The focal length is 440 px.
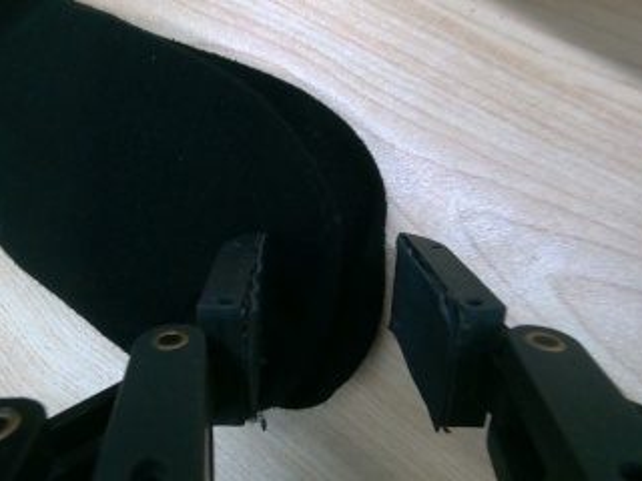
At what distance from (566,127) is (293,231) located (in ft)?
0.253

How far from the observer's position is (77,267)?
117 mm

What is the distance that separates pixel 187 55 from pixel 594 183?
0.111 meters

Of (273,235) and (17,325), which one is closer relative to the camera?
(273,235)

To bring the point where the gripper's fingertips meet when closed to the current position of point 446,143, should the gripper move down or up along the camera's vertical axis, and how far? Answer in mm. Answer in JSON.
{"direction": "up", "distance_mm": 35}

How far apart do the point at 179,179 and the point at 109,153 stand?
24 mm

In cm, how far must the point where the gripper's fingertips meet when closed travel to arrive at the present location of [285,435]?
4.8

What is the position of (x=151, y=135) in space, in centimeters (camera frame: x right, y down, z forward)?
(-4.7, -2.9, 11.7)

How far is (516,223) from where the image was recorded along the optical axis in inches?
4.62

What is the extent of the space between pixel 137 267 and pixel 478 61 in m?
0.109

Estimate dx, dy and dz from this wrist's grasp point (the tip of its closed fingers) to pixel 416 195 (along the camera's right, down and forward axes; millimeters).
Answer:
(25, -21, 8)

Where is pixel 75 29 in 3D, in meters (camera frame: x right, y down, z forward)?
(-0.073, -0.063, 0.124)

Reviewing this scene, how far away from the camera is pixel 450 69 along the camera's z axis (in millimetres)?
122

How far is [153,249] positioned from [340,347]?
0.185 feet

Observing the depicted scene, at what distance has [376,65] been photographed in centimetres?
12.5

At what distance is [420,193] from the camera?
12.1 cm

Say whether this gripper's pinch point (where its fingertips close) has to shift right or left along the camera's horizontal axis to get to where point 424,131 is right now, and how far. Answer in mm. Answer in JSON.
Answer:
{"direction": "right", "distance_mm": 27}

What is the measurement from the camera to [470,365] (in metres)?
0.073

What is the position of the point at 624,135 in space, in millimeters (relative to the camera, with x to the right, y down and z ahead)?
(77, -27, 116)

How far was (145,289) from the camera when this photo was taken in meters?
0.114

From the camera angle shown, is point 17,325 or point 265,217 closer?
point 265,217

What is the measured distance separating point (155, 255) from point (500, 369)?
8.7 cm

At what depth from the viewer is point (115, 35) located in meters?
0.121

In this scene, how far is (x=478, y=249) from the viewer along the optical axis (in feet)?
0.387
